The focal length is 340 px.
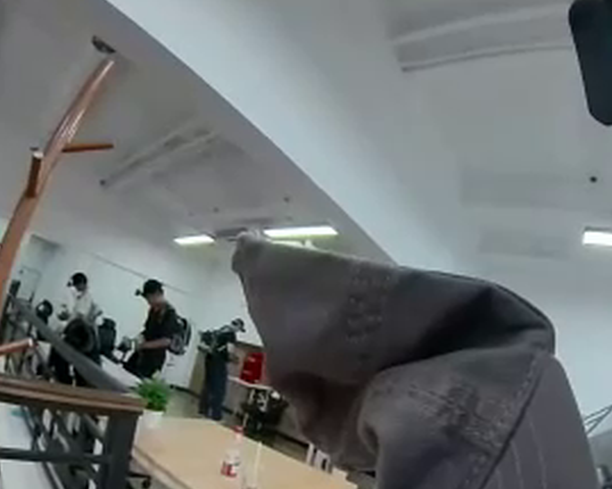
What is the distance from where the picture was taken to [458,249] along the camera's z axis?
3174mm

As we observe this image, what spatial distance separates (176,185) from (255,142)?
3994 millimetres

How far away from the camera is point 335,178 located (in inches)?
69.59

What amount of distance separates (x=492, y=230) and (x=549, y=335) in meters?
3.756

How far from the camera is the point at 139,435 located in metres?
1.454

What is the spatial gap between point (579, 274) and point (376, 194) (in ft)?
8.316

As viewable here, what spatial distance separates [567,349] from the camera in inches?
103.34

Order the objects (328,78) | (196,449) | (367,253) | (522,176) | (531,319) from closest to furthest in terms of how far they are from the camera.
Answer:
(531,319) < (196,449) < (328,78) < (367,253) < (522,176)

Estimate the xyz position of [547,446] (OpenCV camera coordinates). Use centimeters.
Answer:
(7.9, 6.5, 8.2)

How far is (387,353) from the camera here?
120 millimetres

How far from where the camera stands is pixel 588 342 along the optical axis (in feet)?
8.283

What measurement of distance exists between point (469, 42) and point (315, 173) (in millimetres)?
1295

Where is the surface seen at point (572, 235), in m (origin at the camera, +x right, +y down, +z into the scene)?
(2.652, -0.229, 2.884)

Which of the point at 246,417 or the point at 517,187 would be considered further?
the point at 246,417

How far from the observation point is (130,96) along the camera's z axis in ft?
11.551

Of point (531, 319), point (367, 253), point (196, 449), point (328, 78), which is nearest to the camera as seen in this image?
point (531, 319)

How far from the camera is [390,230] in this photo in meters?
2.167

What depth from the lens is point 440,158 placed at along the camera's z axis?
9.177ft

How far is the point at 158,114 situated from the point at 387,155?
8.888 feet

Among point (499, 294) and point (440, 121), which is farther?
point (440, 121)

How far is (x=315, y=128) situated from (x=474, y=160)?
1745 mm

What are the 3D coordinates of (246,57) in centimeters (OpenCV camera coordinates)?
(-25.3, -75.3, 139.8)

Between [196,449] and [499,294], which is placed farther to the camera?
[196,449]
